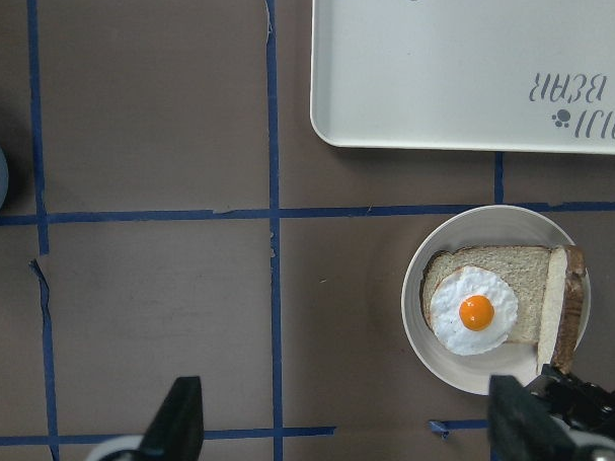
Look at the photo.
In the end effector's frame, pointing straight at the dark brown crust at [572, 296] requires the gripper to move down.
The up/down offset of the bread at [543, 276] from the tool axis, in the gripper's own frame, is 3.9 cm down.
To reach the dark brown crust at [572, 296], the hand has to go right.
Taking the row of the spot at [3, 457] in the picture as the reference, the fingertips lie above it.
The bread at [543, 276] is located 40.9 cm from the end effector's fingertips.
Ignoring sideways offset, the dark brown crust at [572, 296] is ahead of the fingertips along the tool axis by 28.8 cm.
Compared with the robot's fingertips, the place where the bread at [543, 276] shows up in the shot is higher.
